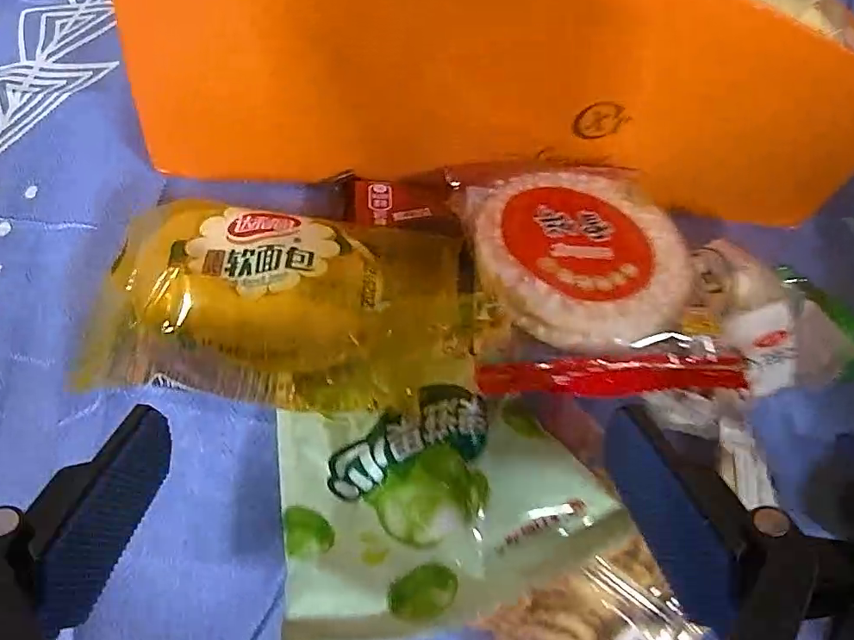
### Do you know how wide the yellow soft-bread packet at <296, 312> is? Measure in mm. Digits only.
52

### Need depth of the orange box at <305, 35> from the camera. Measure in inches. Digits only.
5.5

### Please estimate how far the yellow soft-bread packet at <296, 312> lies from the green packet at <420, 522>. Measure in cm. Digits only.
6.3

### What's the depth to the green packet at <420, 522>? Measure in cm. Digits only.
12.3

